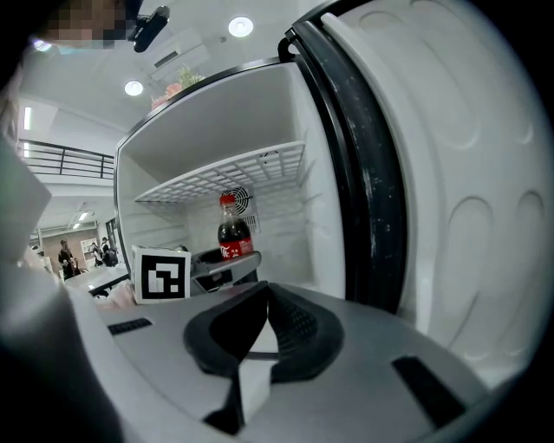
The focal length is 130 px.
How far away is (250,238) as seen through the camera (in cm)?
24.1

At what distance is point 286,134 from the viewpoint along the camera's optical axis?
10.89 inches

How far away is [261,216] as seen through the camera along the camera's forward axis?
13.73 inches

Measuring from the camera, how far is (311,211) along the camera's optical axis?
0.226 m

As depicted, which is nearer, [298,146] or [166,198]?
[298,146]

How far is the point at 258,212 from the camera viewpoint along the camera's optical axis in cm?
34.8

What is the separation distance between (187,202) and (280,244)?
31.0 centimetres

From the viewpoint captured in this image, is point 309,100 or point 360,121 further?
point 309,100

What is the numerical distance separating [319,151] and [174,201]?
38.4cm

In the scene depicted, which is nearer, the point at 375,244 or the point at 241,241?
the point at 375,244

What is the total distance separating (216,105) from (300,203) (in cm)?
28.0

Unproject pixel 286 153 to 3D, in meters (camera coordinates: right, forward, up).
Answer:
(0.015, 0.190, 0.105)

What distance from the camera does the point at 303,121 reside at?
0.150m

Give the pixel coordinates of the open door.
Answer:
(450,172)

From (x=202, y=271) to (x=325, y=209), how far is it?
184 millimetres

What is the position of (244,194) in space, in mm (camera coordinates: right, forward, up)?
(-89, 342, 72)

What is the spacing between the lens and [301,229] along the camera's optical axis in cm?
34.2

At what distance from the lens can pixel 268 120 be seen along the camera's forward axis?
0.226 m
